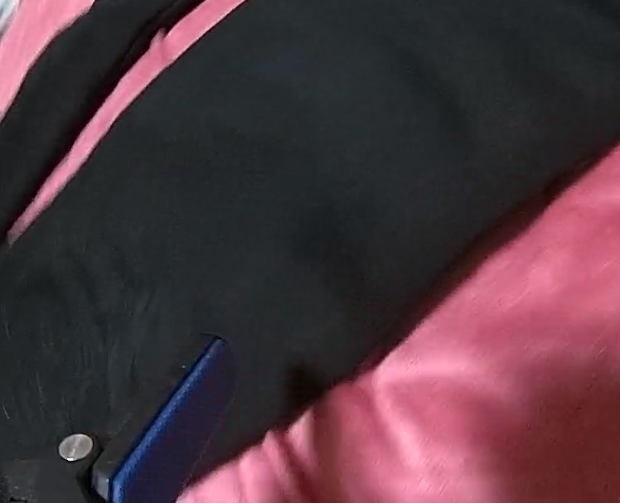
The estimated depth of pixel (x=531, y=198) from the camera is 123mm.
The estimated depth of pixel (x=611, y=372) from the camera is 100mm.
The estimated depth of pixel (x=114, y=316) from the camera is 199mm.
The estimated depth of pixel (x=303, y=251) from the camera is 153mm.
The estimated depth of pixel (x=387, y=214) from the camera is 142mm.
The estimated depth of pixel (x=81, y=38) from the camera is 284mm.
